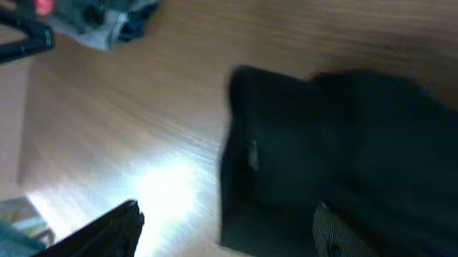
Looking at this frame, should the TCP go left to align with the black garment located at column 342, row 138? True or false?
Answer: False
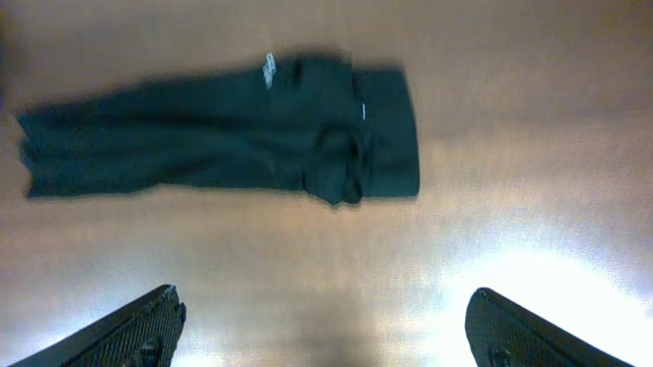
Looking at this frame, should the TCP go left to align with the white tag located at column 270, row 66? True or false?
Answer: True
